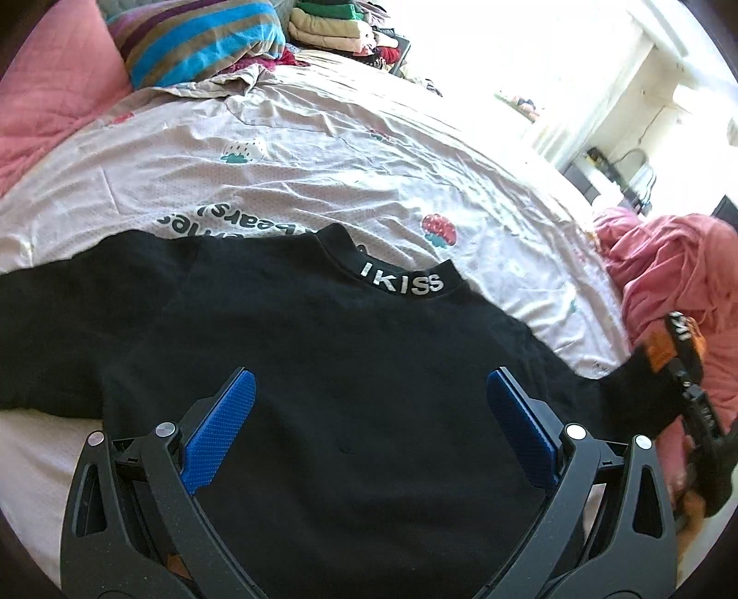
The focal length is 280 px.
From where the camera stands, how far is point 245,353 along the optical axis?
7.01 inches

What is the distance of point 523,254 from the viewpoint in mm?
447

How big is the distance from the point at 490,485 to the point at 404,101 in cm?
107.4

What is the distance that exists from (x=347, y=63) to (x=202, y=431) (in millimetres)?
1496

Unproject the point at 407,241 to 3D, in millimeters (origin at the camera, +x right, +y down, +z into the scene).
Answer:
(47, -63, 338)

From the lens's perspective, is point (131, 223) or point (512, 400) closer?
point (512, 400)

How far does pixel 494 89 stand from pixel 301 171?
273.0 cm

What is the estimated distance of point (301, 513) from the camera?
0.409 ft

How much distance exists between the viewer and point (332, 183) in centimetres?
32.3

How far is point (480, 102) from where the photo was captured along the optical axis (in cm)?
206.0

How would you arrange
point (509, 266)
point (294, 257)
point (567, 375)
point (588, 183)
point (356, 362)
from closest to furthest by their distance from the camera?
point (356, 362), point (294, 257), point (567, 375), point (509, 266), point (588, 183)

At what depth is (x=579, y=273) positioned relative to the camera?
500mm

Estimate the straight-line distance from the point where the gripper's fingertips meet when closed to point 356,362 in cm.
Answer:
8.3

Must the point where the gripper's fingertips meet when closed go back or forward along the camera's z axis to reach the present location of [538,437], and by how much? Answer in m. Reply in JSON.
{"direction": "back", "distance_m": 0.066}

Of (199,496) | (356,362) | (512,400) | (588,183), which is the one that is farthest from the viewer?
(588,183)

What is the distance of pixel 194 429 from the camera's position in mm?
67

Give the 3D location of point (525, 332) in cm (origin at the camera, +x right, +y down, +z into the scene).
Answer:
(19.0, 4.7, 30.7)

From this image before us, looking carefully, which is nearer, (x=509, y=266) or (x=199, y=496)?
(x=199, y=496)

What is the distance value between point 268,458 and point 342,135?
0.470m

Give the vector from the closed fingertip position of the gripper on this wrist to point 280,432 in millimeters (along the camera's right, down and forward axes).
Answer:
(-55, 52, 26)

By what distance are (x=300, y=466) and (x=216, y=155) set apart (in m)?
0.354

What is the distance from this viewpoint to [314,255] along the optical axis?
0.809 feet

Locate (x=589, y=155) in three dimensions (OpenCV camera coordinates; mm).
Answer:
(2345, -1479, 2061)

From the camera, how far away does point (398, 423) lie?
193 mm

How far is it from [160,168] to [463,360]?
40.0cm

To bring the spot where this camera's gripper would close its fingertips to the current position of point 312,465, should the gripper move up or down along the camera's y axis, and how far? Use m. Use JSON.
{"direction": "down", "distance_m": 0.071}

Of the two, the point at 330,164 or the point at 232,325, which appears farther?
the point at 330,164
